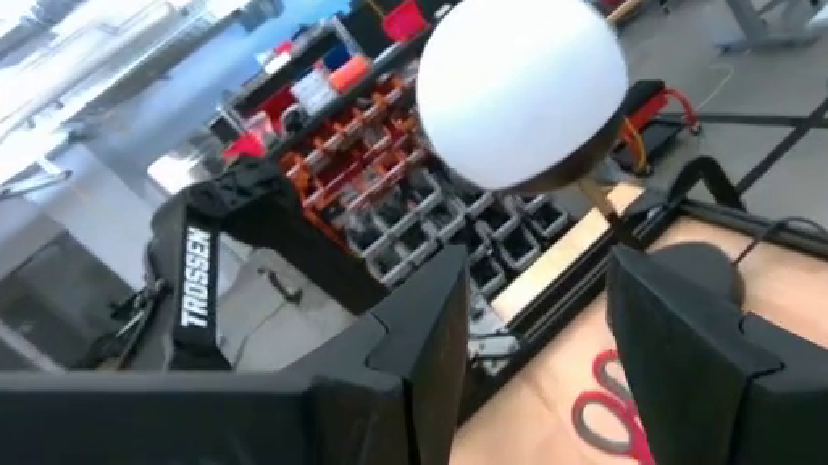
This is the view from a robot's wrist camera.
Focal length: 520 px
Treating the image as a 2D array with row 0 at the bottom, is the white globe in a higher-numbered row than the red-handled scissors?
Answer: yes
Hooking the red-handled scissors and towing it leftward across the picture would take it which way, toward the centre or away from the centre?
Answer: toward the centre
